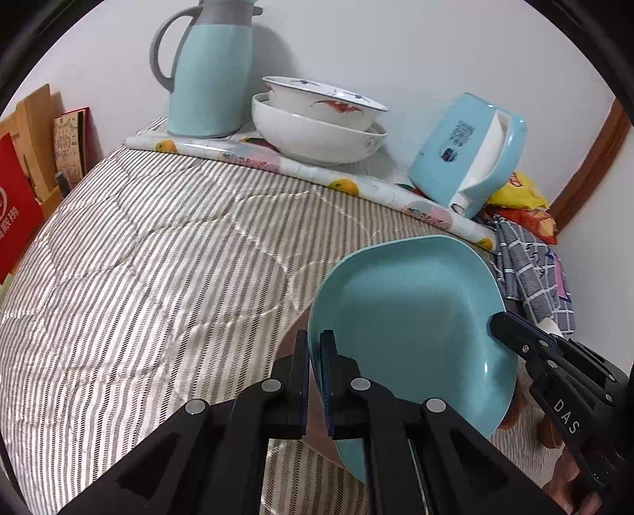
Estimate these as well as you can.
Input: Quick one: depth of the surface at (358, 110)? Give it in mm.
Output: 230 mm
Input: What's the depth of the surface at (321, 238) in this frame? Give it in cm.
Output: 24.4 cm
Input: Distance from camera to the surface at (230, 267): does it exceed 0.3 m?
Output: no
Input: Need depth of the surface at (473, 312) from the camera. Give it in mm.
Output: 149 mm
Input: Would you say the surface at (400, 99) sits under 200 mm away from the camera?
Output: no
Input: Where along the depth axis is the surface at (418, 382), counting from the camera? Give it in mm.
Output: 136 mm
